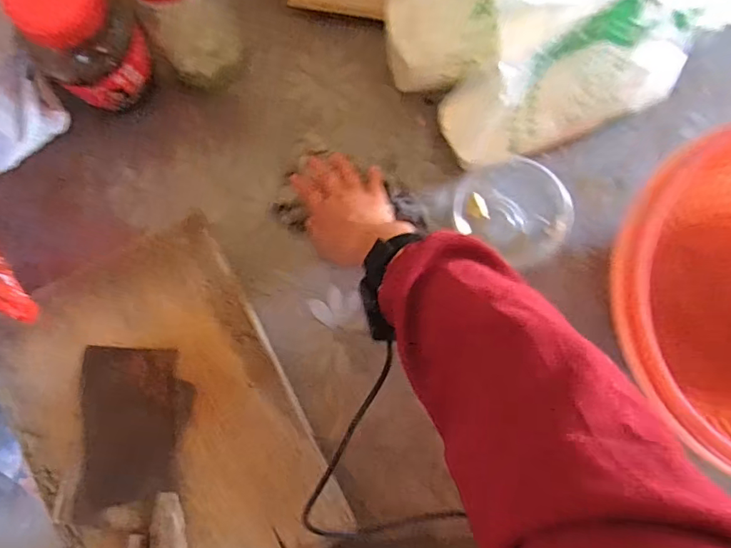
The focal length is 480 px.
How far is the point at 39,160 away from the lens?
0.537 metres

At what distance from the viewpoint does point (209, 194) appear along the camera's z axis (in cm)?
56.0

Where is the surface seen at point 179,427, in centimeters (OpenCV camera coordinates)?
(-19.6, 16.1, 48.5)

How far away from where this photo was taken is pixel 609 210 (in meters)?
0.585

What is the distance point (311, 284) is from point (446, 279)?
228 mm

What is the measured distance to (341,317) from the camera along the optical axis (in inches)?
21.33

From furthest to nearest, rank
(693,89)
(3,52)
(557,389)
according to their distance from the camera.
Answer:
(693,89) > (3,52) > (557,389)

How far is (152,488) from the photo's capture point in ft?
1.540

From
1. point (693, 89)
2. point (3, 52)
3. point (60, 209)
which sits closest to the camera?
point (3, 52)

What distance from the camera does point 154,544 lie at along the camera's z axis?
0.445 metres

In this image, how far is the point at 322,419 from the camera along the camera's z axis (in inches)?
20.77

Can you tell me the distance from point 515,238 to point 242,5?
0.415 metres

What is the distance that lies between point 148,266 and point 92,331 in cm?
9.4

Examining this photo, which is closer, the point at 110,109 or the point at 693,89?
the point at 110,109

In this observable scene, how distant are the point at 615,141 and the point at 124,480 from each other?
2.157 ft

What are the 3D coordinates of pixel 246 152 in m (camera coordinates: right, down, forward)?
(-0.142, -0.142, 0.563)

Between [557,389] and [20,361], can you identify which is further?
[20,361]

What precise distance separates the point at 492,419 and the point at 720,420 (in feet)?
1.419

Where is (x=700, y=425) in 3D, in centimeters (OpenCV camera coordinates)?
(27.5, 12.7, 42.6)

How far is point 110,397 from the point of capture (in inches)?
19.13

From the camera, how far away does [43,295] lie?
1.644 feet

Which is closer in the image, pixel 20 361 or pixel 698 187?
pixel 20 361

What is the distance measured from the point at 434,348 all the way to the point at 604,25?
36.5 cm
